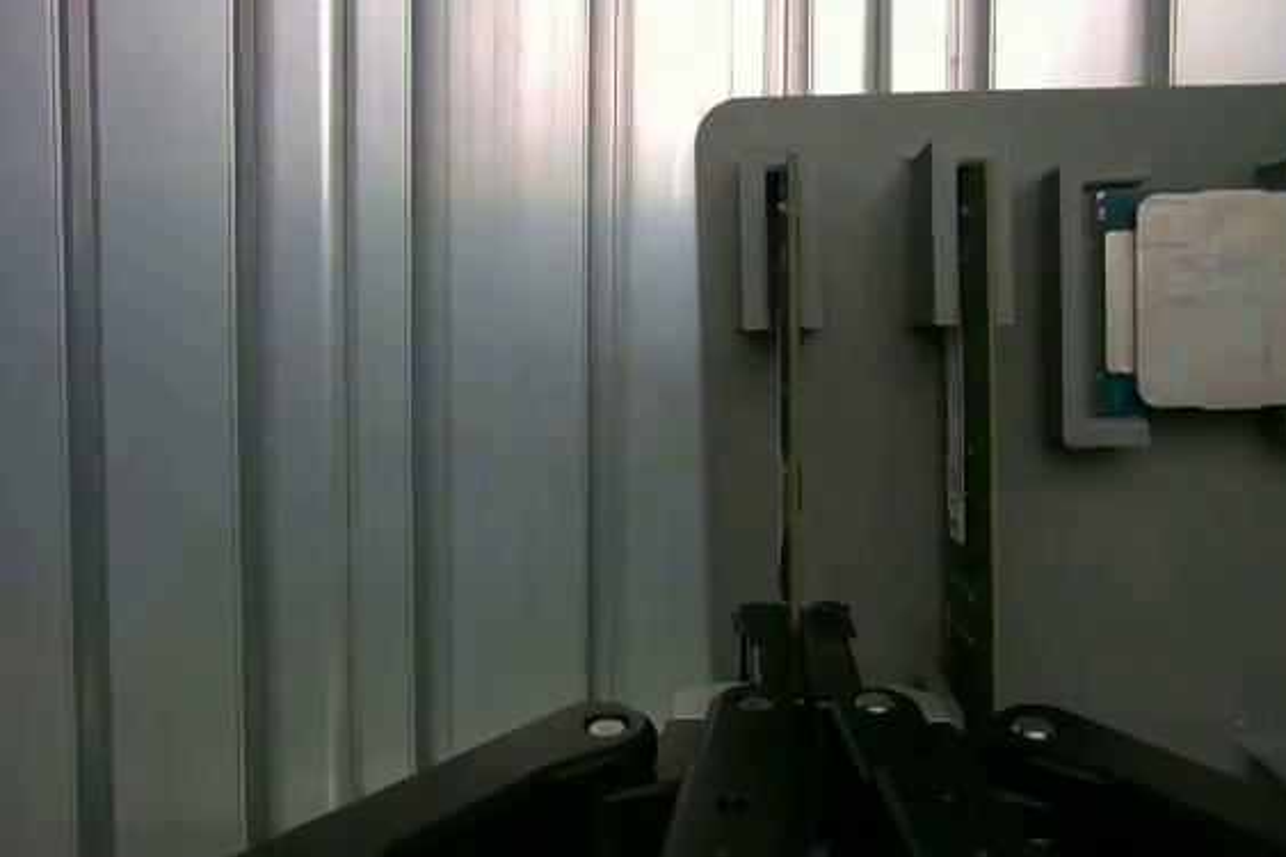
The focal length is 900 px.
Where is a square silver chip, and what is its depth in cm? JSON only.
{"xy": [1232, 300], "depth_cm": 17.7}
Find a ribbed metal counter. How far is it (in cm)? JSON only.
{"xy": [343, 371], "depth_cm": 20.2}
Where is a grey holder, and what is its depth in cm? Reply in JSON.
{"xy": [1143, 574], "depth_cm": 19.2}
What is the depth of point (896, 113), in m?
0.191
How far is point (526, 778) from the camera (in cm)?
8.9
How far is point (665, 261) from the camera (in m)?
0.198
